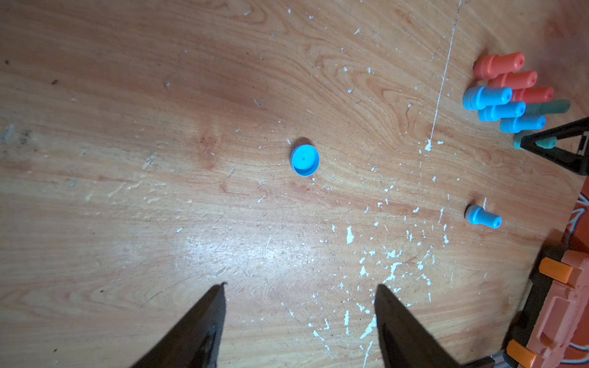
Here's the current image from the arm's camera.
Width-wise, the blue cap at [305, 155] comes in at 0.03 metres.
